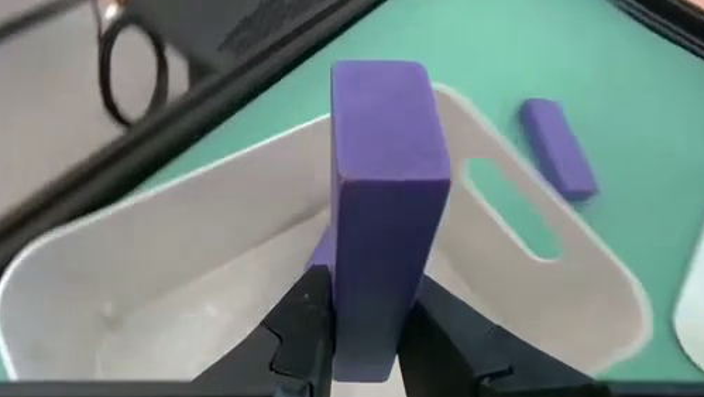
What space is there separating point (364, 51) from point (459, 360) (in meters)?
0.281

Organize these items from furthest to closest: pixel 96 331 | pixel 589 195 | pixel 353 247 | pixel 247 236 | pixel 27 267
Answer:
pixel 589 195 > pixel 247 236 > pixel 96 331 > pixel 27 267 > pixel 353 247

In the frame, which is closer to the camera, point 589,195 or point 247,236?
point 247,236

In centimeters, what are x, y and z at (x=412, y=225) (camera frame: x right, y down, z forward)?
(0.8, 0.4, 6.6)

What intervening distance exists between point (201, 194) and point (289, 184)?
0.154ft

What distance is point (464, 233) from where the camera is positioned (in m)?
0.239

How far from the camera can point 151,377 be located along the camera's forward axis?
185mm

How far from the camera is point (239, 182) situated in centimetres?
17.1

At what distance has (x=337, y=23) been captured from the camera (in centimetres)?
31.3

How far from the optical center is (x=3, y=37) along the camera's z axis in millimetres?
1257

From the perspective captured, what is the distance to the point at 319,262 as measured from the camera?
0.207m

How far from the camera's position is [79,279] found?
144mm

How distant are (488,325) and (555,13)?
14.63 inches

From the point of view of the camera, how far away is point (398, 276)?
0.075 meters

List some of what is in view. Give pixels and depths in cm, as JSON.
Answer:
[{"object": "purple block", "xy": [384, 223], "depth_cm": 6.5}]

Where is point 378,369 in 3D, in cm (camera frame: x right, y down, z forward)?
(0.6, 3.9, 10.2)

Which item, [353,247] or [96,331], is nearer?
[353,247]

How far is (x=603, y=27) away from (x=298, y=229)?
1.016 feet
